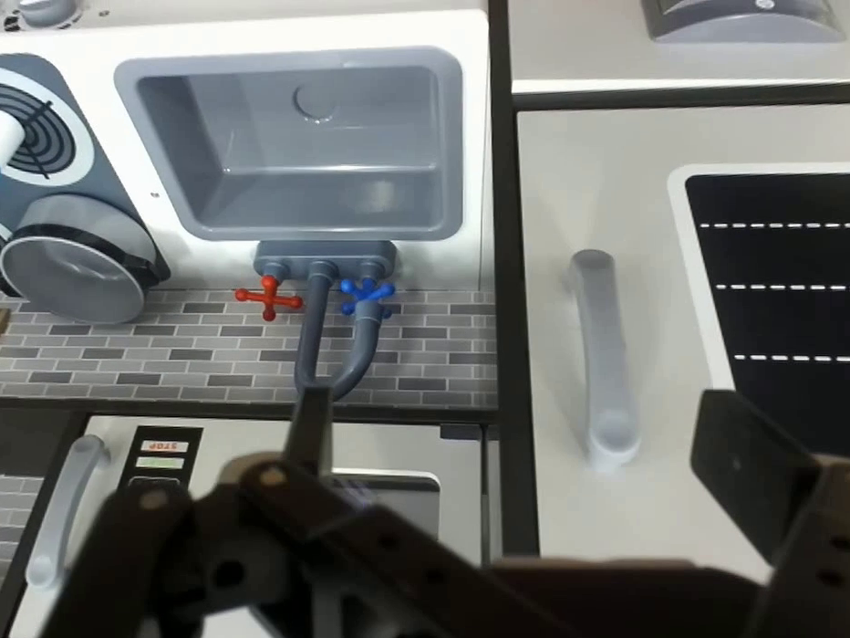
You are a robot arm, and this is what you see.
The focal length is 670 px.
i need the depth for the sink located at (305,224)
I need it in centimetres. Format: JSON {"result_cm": 60}
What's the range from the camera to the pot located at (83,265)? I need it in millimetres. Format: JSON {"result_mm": 602}
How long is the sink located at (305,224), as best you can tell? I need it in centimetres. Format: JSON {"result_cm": 26}
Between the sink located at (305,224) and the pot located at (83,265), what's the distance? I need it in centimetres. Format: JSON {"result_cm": 20}
